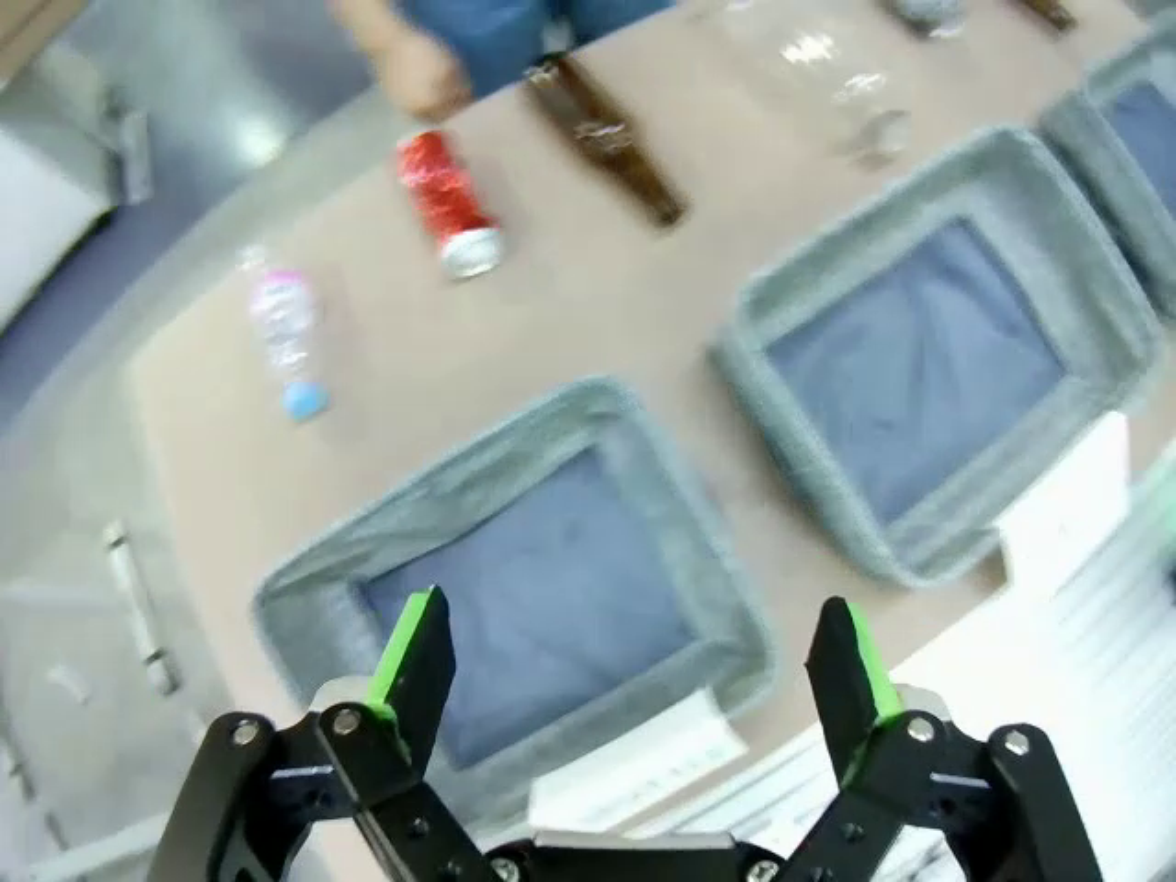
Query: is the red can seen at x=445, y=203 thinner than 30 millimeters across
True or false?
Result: False.
